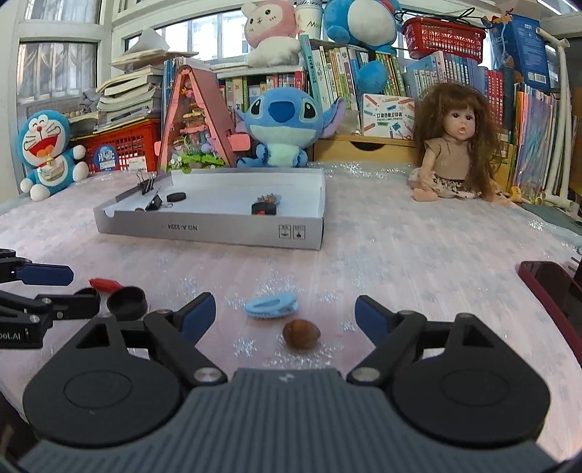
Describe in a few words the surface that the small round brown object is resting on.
A white tabletop with dark speckles
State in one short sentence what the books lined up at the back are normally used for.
They are normally used for reading.
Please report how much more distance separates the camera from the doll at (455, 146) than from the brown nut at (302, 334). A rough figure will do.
265 mm.
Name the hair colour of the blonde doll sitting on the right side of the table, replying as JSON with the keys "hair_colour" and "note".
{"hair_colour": "brown", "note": "The doll on the right has brown hair, not blonde."}
